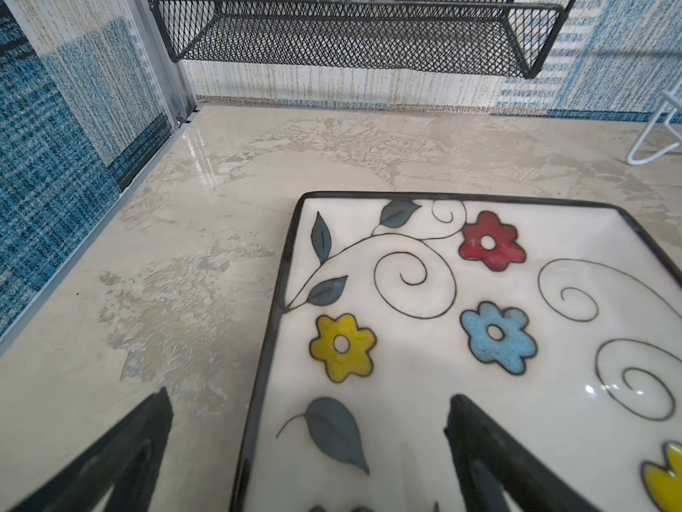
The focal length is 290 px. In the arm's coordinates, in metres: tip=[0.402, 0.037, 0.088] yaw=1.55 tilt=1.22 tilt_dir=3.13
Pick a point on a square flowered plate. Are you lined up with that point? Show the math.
Square flowered plate: at (524, 304)
Where the gripper would land if lowered vertically: (308, 439)
Gap right in the image: about 0.118 m
Gap up in the image: about 0.054 m
Image right, in the arm's axes = (cos(yaw), sin(yaw)) = (cos(1.55), sin(1.55)) = (0.021, 1.000)
Image up, in the arm's axes = (-sin(yaw), cos(yaw)) = (-1.000, 0.021)
Move = gap right * image right + gap up * image up = 0.118 * (0.021, 1.000) + 0.054 * (-1.000, 0.021) = (-0.052, 0.119) m
New position = tip + move = (0.402, 0.037) + (-0.052, 0.119) = (0.350, 0.156) m
Length of the move = sqrt((-0.052)^2 + 0.119^2) = 0.130 m
Lined up (within 0.02 m)? 0.130 >= 0.02, so no
